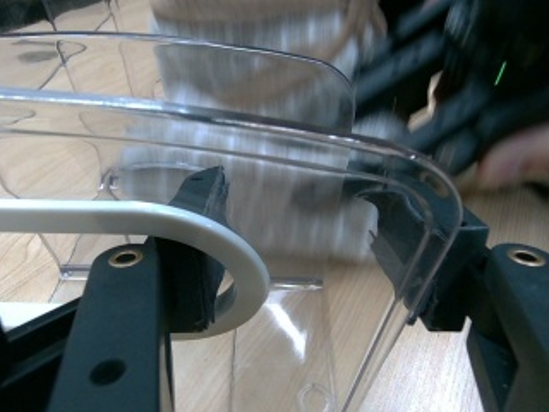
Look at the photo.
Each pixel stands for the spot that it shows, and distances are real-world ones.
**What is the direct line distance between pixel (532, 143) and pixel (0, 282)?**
26.6 centimetres

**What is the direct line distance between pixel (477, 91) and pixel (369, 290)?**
11.3 centimetres

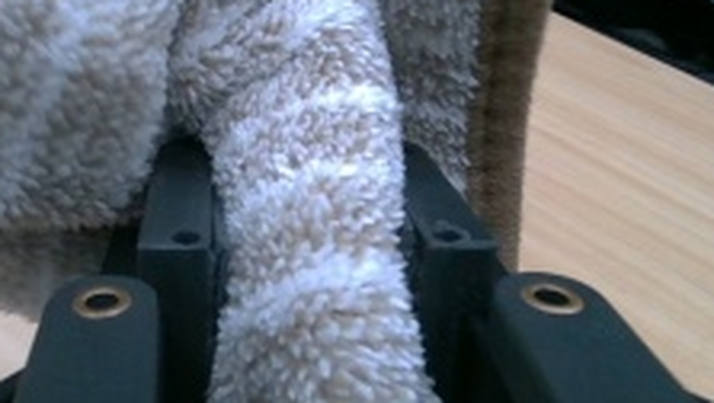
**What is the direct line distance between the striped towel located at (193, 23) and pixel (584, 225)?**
26.3 centimetres

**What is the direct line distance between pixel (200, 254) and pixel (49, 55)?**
2.7 centimetres

